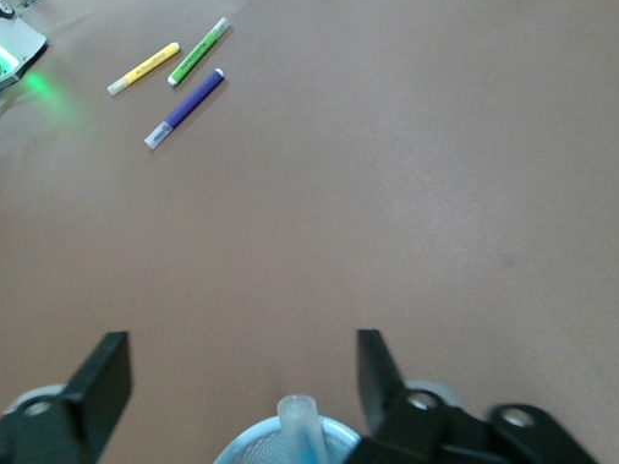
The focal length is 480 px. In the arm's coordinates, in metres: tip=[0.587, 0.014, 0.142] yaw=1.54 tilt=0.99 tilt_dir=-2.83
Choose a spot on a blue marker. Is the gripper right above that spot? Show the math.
Blue marker: at (300, 422)
Going straight down, the gripper lands at: (300, 390)
Offset right in the image ≈ -0.001 m
Offset up in the image ≈ -0.012 m
Image right, in the arm's axes = (cos(yaw), sin(yaw)) = (cos(1.54), sin(1.54)) = (0.031, 1.000)
Image up, in the arm's axes = (-sin(yaw), cos(yaw)) = (-1.000, 0.031)
Move = offset right × image right + offset up × image up = -0.001 × (0.031, 1.000) + (-0.012) × (-1.000, 0.031) = (0.012, -0.001) m
Goal = tip + move = (0.587, 0.014) + (0.012, -0.001) = (0.599, 0.013) m
Length of the move = √(0.012² + (-0.001)²) = 0.012 m
Lined up (within 0.02 m)? 0.012 < 0.02, so yes
